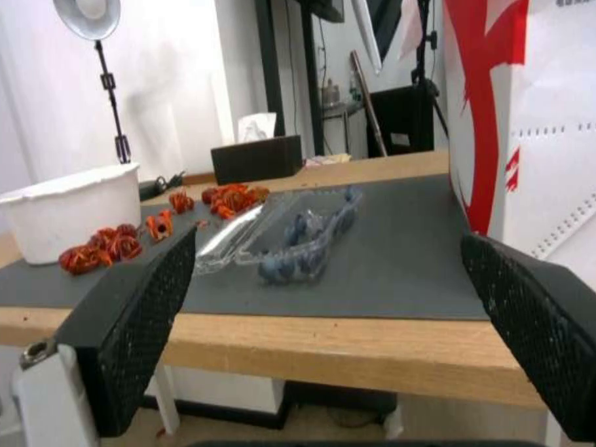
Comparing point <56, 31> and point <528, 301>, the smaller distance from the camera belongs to point <528, 301>.
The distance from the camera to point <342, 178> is 69.0 cm.
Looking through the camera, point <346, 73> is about 267.3 cm away.
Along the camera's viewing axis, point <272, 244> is 42.5 cm out.
